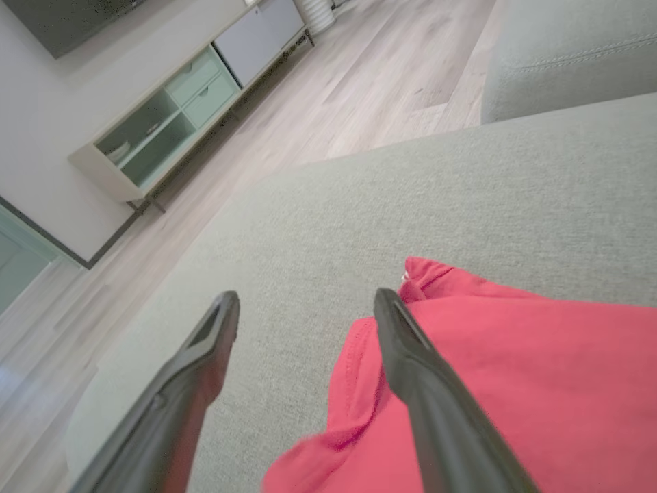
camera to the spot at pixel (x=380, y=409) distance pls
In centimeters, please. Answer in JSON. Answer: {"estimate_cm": 15.2}
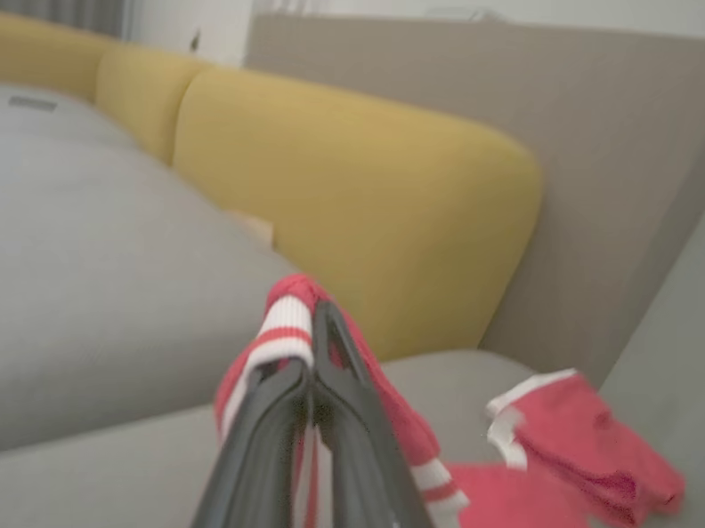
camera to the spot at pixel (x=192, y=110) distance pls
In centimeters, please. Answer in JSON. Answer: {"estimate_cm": 133.7}
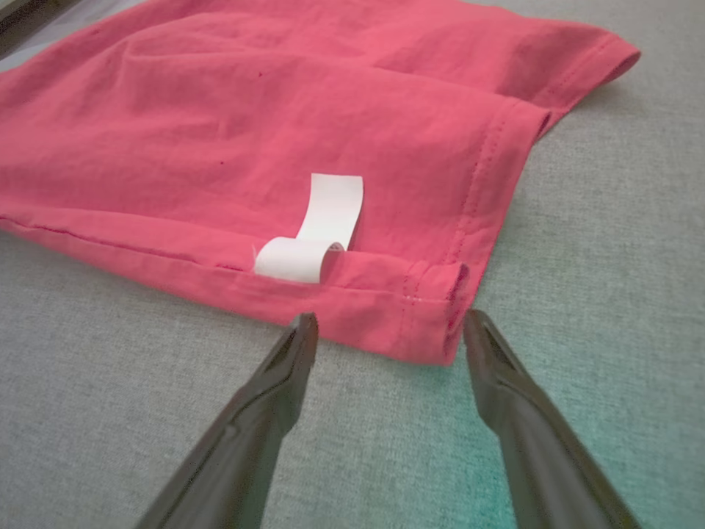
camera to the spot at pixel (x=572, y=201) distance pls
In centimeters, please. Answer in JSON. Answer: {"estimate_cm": 14.5}
